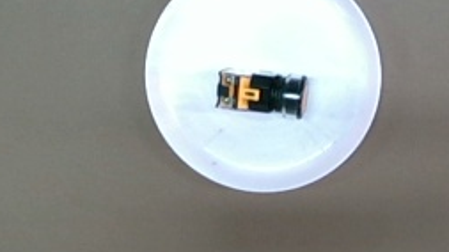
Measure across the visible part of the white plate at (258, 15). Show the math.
Real size ≈ 18.5 cm
Opposite edges: (146, 74), (380, 74)
Size in pixels = 380 − 146 = 234 px
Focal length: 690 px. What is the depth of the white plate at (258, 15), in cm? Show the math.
Depth = focal length × real size / size in pixels = 690 × 18.5 / 234 = 54.6 cm
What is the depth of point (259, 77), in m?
0.523
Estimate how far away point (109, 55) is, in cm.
55.1
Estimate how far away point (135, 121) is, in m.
0.562
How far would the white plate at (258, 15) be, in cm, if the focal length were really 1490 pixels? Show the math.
Depth = focal length × real size / size in pixels = 1490 × 18.5 / 234 = 117.8 cm
